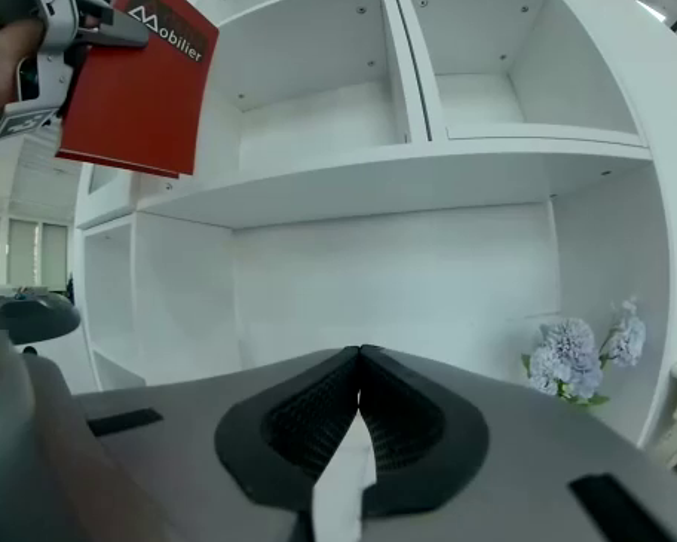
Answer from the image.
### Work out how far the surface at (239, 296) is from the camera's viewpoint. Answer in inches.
20.0

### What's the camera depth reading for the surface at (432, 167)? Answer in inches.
7.2

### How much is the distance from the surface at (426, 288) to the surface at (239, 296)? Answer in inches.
16.0

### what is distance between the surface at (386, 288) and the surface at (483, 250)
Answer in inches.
7.8

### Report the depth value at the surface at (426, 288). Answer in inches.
15.8

